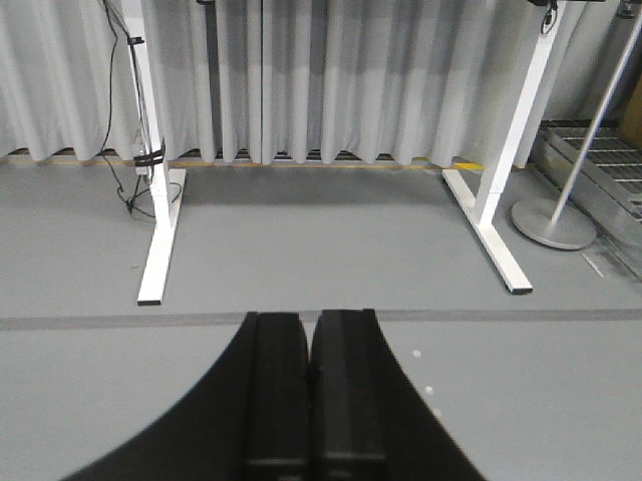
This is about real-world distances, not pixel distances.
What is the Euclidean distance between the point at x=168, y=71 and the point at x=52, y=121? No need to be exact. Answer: 0.5 m.
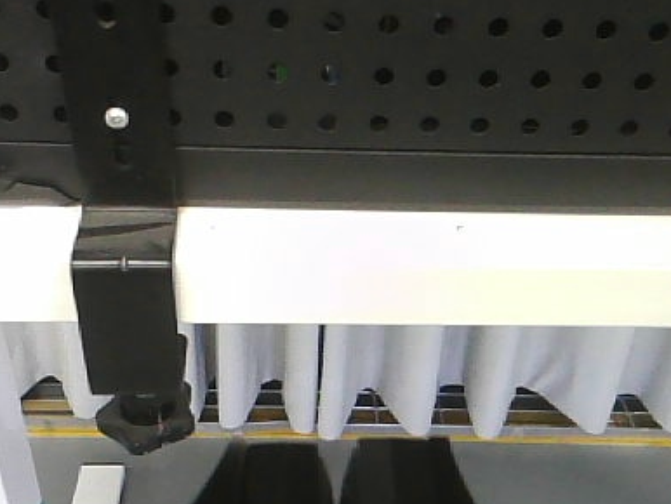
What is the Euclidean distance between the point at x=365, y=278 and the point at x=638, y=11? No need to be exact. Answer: 0.1 m.
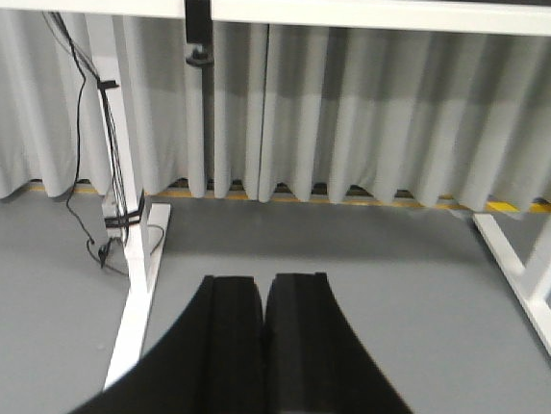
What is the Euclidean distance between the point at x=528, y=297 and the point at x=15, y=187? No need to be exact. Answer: 1.6 m.
